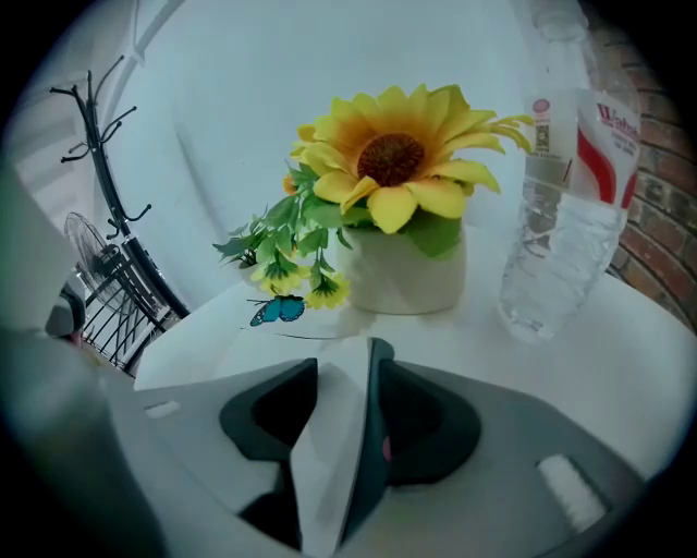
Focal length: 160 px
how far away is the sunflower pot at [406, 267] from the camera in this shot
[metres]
The sunflower pot at [406, 267] sits about 0.11 m away.
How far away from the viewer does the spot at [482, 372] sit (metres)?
It's 0.08 m away.
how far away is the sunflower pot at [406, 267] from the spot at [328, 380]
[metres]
Roughly 0.10 m.
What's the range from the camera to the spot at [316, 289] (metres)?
Maybe 0.11 m.
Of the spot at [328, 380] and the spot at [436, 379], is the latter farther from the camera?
No.
